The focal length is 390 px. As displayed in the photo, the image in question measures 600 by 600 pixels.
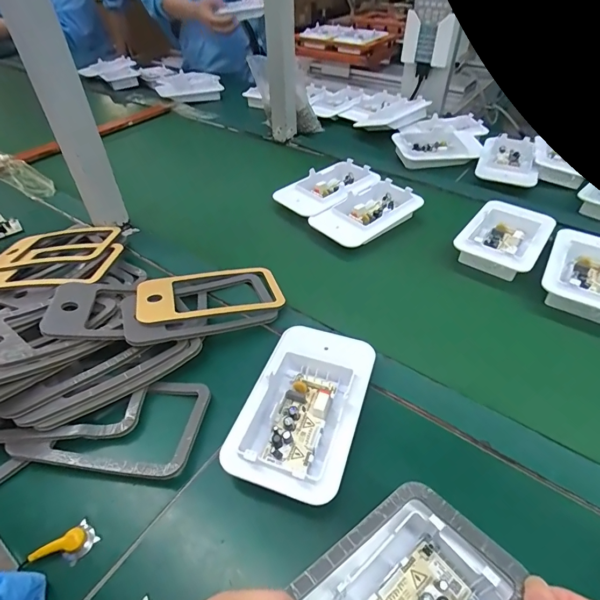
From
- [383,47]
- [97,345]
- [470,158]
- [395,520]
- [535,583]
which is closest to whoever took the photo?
[535,583]

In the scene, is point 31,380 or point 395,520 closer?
point 395,520

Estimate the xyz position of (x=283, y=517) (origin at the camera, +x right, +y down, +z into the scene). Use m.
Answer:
(-0.015, 0.188, 0.338)

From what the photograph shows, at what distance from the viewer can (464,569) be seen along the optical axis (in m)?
0.282

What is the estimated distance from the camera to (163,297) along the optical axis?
46.6 centimetres

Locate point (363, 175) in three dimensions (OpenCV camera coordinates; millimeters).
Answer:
(114, -226, 705)

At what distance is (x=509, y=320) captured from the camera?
531mm

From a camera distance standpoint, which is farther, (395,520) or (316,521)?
(316,521)

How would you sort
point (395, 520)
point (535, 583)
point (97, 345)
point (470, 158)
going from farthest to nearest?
point (470, 158) > point (97, 345) > point (395, 520) > point (535, 583)

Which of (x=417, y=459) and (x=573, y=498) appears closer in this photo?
(x=573, y=498)

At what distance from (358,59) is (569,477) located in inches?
51.06

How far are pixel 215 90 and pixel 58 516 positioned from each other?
3.876 feet

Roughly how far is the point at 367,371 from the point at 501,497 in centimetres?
16.5

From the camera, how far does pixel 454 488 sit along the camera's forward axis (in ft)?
1.233

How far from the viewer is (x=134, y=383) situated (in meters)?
0.396

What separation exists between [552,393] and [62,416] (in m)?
0.551

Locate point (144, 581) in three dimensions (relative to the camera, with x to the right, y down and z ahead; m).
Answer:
(-0.116, 0.210, 0.292)

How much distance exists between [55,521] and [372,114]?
945mm

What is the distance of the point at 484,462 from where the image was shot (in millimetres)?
373

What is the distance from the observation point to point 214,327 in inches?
17.33

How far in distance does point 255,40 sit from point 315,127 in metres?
0.711

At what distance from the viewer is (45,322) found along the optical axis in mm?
422

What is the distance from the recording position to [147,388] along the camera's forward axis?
15.75 inches
